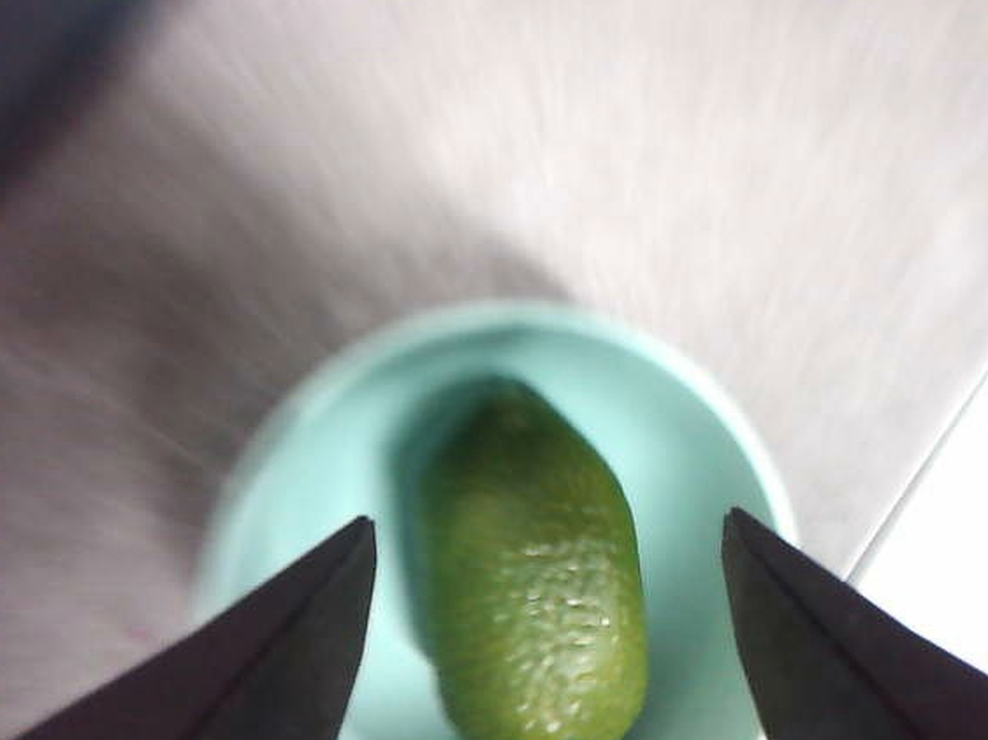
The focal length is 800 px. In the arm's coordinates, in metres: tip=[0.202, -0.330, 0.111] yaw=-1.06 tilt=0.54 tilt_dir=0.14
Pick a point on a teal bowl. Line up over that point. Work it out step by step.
Teal bowl: pixel (682, 449)
Spot straight below the gripper: (512, 514)
Gap right in the picture ≈ 0.043 m
Gap up in the picture ≈ 0.014 m
Picture right, in the arm's axes = (cos(yaw), sin(yaw)) = (cos(-1.06), sin(-1.06)) = (0.489, -0.872)
Picture up, in the arm's axes = (-sin(yaw), cos(yaw)) = (0.872, 0.489)
Move = gap right * picture right + gap up * picture up = 0.043 * (0.489, -0.872) + 0.014 * (0.872, 0.489) = (0.033, -0.031) m
Target = tip + move = (0.202, -0.330) + (0.033, -0.031) = (0.235, -0.361) m
Distance to move = sqrt(0.033^2 + (-0.031)^2) = 0.045 m
Lined up before moving (within 0.02 m)? 0.045 >= 0.02, so no
